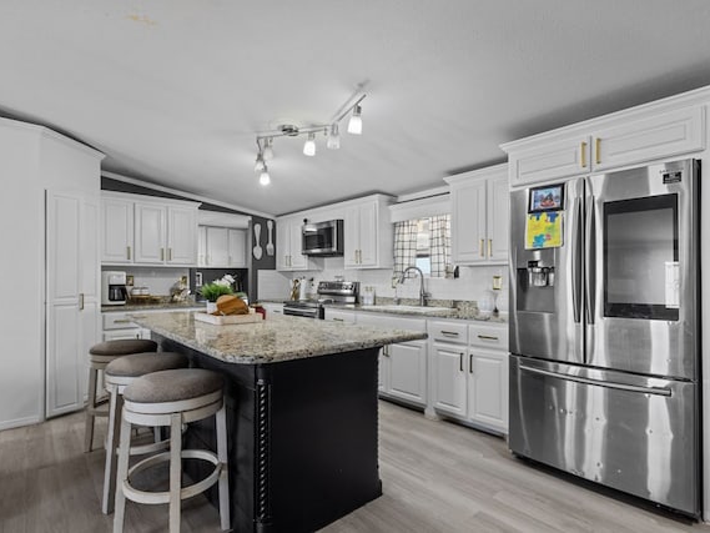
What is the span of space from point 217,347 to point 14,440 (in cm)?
260

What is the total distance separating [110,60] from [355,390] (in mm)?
2444

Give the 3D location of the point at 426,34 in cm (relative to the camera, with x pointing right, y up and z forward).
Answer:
(34, 113, 195)

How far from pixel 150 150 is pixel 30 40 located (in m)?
1.69

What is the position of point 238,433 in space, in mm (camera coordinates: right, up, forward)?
(-555, -799, 1914)

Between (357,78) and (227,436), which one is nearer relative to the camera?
(227,436)

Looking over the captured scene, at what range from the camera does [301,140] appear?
11.5ft

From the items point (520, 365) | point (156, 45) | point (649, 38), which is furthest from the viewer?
point (520, 365)

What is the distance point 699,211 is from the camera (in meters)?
2.04

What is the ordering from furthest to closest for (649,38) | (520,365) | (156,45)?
(520,365) → (156,45) → (649,38)

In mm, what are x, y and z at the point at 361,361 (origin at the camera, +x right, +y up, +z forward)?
(33, -510, 2156)

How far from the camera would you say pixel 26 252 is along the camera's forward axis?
10.9 feet

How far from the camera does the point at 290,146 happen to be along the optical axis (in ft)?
12.0

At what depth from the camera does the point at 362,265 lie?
482cm

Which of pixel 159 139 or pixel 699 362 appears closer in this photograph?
pixel 699 362

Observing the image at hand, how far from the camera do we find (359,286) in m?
5.23

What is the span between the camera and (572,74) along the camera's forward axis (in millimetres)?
2192

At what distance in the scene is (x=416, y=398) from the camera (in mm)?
3602

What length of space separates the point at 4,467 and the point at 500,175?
4141mm

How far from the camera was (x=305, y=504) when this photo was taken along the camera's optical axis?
1.89m

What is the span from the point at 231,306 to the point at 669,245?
2.54 metres

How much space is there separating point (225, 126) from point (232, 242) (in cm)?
304

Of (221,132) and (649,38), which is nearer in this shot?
(649,38)
